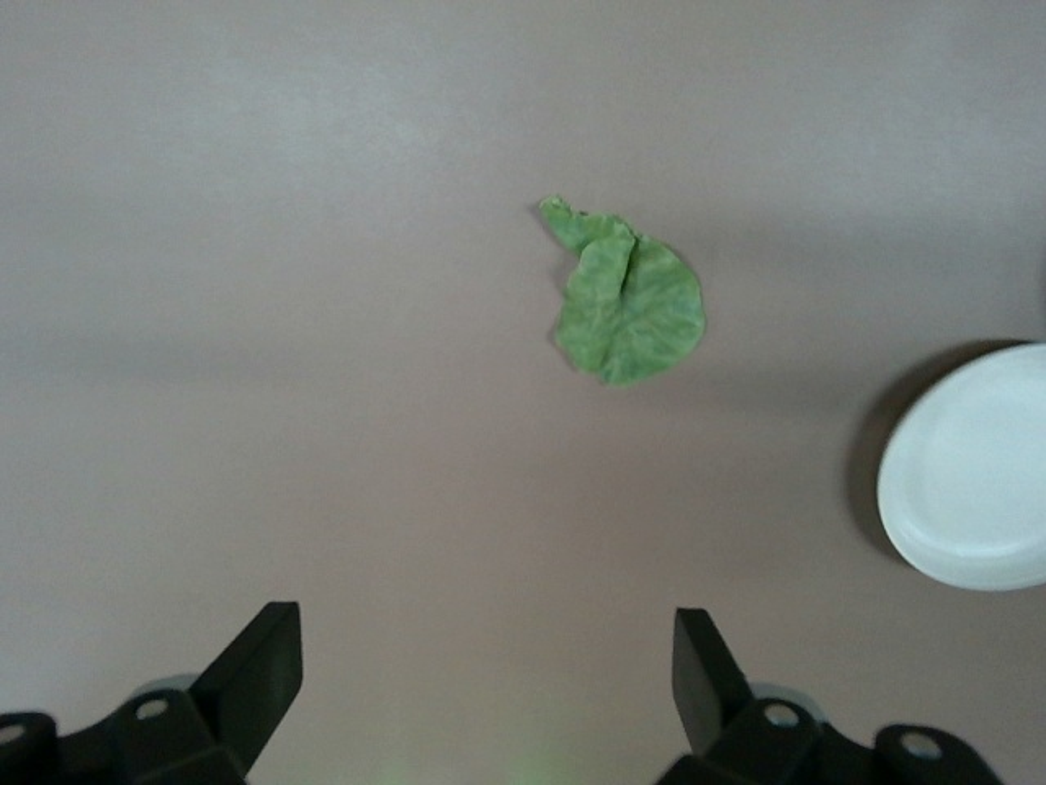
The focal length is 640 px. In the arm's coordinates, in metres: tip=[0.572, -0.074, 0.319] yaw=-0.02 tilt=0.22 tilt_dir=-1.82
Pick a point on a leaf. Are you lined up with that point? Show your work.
Leaf: at (633, 311)
Spot straight below the gripper: (534, 353)
Error right in the picture: about 0.071 m
Error up in the picture: about 0.031 m
Picture right, in the arm's axes = (cos(yaw), sin(yaw)) = (cos(-0.02), sin(-0.02)) = (1.000, -0.020)
Picture up, in the arm's axes = (-sin(yaw), cos(yaw)) = (0.020, 1.000)
Move = error right * picture right + error up * picture up = 0.071 * (1.000, -0.020) + 0.031 * (0.020, 1.000) = (0.072, 0.030) m
Target = tip + move = (0.572, -0.074) + (0.072, 0.030) = (0.644, -0.044) m
Length of the move = sqrt(0.072^2 + 0.030^2) = 0.078 m
Lined up (within 0.02 m)? 0.078 >= 0.02, so no
